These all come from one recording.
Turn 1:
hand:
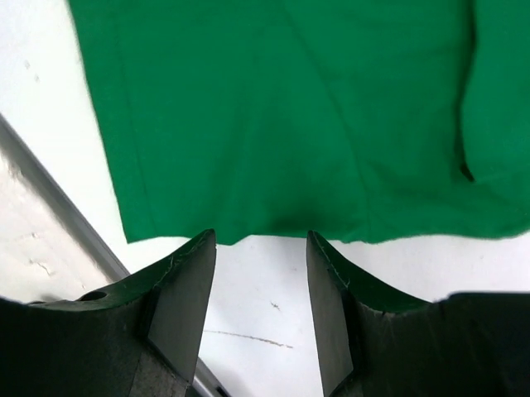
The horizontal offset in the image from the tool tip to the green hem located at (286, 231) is 1.5 centimetres right.
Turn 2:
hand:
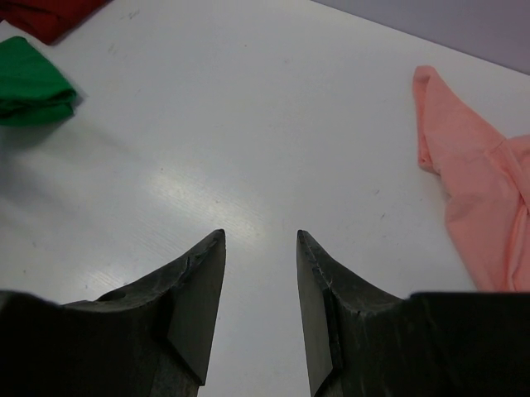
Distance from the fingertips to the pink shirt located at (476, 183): 39.8 centimetres.
